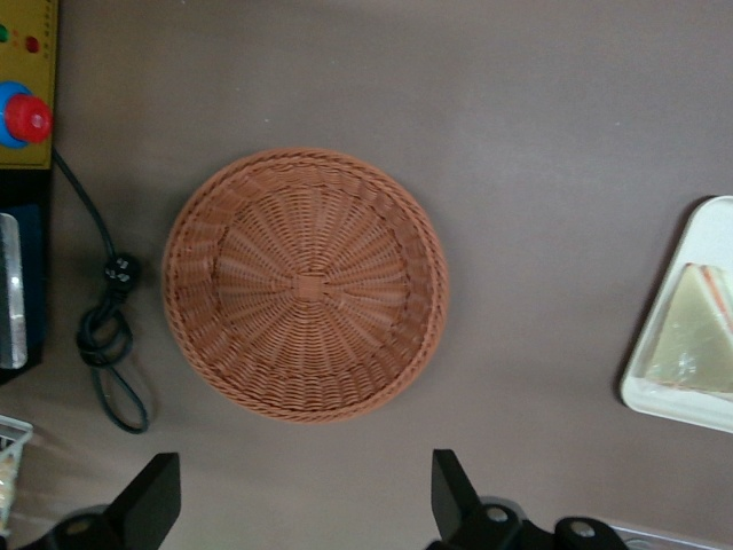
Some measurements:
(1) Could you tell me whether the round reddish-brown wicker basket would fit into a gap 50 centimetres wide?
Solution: Yes
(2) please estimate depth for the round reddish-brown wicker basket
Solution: 49.5 centimetres
